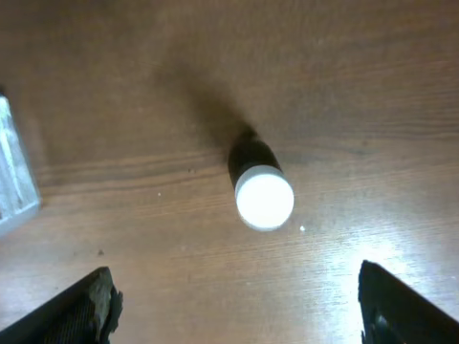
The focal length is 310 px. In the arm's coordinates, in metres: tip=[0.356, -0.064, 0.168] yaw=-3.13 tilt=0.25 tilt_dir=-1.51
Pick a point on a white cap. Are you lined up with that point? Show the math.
White cap: pixel (263, 190)
Where the gripper would land: (227, 173)
Offset right in the picture ~ 0.019 m
Offset up in the picture ~ 0.013 m (measured in the arm's xy plane; from this camera angle, the point appears below the landing spot)
Picture right, in the arm's axes = (cos(yaw), sin(yaw)) = (cos(-3.13), sin(-3.13)) = (-1.000, -0.012)
Picture up, in the arm's axes = (-sin(yaw), cos(yaw)) = (0.012, -1.000)
Move = offset right * picture right + offset up * picture up = 0.019 * (-1.000, -0.012) + 0.013 * (0.012, -1.000) = (-0.019, -0.013) m
New position = tip + move = (0.356, -0.064) + (-0.019, -0.013) = (0.337, -0.077) m
Distance to move = sqrt((-0.019)**2 + (-0.013)**2) = 0.023 m
Lined up (within 0.02 m)? 0.023 >= 0.02, so no
